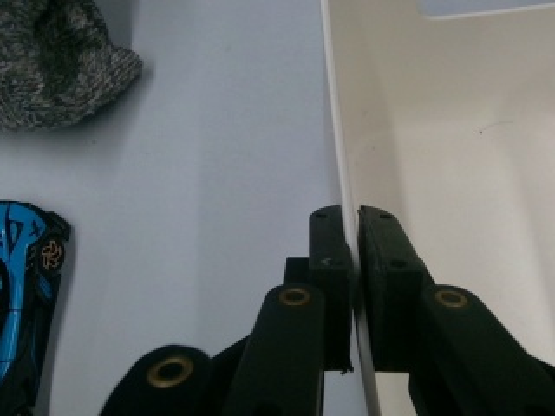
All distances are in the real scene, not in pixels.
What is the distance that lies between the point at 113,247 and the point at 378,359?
0.203 meters

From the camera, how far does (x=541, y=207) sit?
0.690 feet

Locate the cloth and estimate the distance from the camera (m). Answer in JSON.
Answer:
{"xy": [30, 59], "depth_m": 0.209}

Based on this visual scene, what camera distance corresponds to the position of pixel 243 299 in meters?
0.223

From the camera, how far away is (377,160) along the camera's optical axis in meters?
0.232

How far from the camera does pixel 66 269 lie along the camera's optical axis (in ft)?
0.778

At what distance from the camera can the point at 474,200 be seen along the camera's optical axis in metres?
0.217

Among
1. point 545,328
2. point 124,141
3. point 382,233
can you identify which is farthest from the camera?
point 124,141

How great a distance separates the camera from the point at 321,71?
26.3 centimetres

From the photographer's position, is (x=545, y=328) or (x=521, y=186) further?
(x=521, y=186)

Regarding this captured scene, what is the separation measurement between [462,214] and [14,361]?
0.838ft

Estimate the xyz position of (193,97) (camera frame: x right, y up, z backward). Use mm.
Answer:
(-57, 76, -265)

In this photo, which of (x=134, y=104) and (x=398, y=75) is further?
(x=134, y=104)

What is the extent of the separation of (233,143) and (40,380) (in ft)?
0.573

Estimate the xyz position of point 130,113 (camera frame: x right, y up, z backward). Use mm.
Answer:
(-98, 64, -265)

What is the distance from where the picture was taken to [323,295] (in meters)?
0.070

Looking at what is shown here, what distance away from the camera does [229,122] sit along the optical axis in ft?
0.844

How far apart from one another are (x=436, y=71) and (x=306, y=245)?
0.413ft
